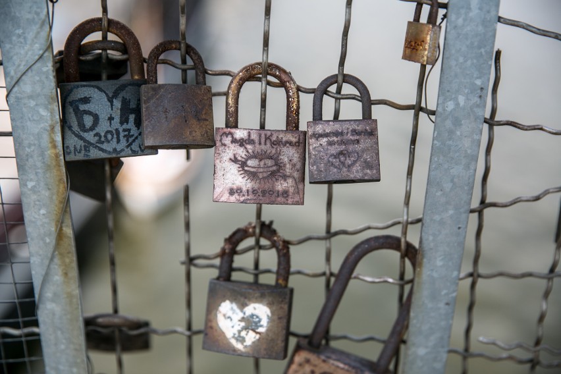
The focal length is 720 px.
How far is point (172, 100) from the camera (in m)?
0.37
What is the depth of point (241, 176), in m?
0.38
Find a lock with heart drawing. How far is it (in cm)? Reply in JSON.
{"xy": [249, 304], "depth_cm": 41.1}
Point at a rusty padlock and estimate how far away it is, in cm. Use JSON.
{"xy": [101, 101], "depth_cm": 37.6}
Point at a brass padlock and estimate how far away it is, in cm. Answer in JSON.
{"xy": [260, 151], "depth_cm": 37.7}
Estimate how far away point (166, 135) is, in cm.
37.2
